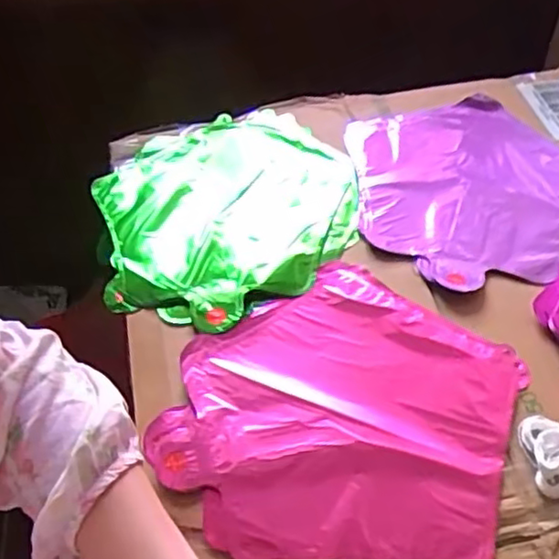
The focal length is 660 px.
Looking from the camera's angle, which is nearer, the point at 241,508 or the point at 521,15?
the point at 241,508

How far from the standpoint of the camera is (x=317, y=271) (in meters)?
0.562

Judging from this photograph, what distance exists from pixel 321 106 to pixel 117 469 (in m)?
0.489

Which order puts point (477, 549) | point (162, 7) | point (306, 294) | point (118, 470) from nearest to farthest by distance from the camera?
point (118, 470)
point (477, 549)
point (306, 294)
point (162, 7)

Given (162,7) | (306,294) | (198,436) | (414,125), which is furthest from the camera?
(162,7)

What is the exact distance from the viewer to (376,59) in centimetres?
107.0

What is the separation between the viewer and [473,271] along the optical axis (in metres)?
0.556

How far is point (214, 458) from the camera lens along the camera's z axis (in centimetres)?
45.4

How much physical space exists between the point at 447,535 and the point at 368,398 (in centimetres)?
10.9

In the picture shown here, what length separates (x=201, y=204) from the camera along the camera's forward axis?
62.4cm

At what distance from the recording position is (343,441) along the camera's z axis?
1.515 ft

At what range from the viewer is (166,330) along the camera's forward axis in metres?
0.534

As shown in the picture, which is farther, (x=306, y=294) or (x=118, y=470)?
(x=306, y=294)

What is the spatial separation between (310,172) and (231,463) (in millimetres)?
305

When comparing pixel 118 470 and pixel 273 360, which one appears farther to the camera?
pixel 273 360

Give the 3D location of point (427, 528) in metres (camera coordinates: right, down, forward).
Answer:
(0.096, 0.161, 0.424)

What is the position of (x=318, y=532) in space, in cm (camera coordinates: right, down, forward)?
(2.6, 16.4, 42.4)

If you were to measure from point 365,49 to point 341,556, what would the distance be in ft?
2.780

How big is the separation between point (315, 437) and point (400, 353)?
0.098 metres

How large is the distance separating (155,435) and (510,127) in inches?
19.40

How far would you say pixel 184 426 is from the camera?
0.471 meters

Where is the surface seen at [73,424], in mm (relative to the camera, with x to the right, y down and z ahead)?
(-118, 83, 374)

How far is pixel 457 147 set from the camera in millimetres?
669
